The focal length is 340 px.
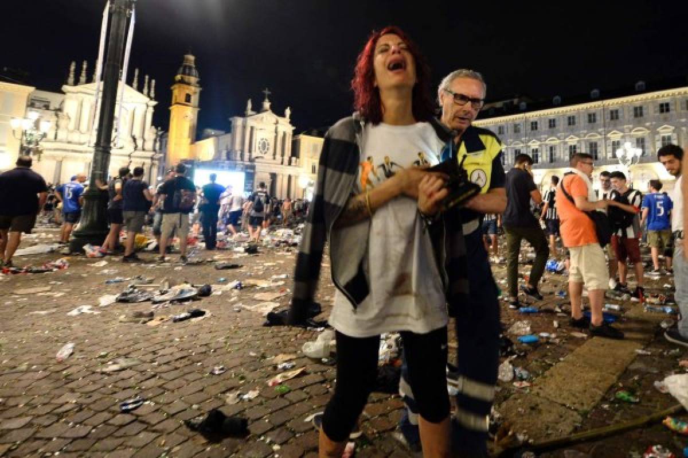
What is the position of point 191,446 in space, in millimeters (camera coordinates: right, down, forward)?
(-902, 1281, 1999)

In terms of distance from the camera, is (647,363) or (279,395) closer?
(279,395)

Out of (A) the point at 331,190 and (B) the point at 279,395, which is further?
(B) the point at 279,395

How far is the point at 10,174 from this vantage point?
22.1ft

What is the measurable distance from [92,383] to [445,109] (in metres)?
3.36

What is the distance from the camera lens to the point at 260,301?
5.43 m

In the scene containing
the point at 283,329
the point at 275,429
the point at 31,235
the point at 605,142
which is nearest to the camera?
the point at 275,429

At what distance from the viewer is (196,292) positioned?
5594mm

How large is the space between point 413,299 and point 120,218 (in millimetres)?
10298

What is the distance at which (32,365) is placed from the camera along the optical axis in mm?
2998

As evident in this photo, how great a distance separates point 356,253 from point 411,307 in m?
0.31

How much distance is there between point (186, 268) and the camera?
7.81 meters

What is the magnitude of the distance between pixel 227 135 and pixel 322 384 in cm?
5712

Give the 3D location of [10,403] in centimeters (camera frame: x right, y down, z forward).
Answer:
(-238, 125, 242)

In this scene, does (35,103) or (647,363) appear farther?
(35,103)

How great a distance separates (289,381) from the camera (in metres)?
2.83

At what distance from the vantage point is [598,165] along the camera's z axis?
4094 cm

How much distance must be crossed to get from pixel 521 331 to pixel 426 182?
352 cm

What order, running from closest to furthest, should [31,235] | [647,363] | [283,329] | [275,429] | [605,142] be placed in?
[275,429] < [647,363] < [283,329] < [31,235] < [605,142]

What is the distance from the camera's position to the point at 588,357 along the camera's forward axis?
3.23 m

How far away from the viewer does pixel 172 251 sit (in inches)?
408

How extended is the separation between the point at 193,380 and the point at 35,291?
14.9ft

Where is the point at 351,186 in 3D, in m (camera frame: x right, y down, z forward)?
(0.03, -0.17, 1.38)
